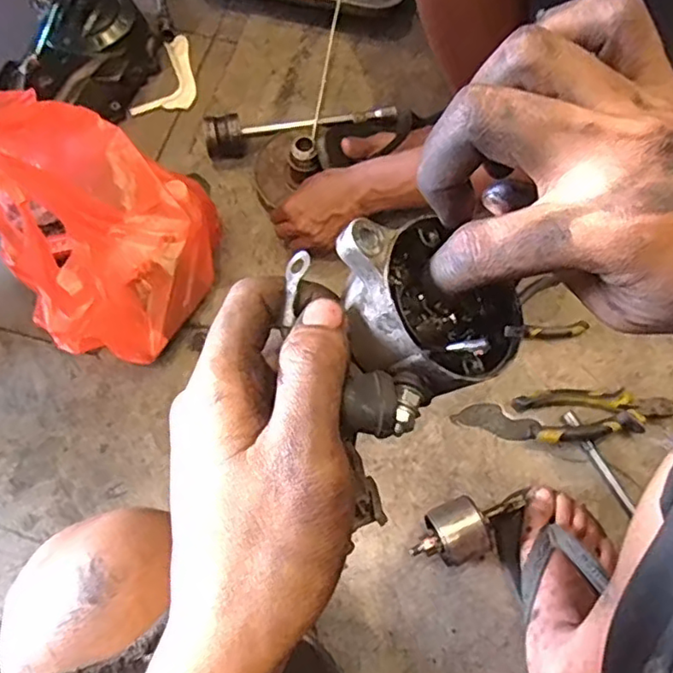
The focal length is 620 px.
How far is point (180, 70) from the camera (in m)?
0.915
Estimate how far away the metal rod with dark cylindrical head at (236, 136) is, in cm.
85.6
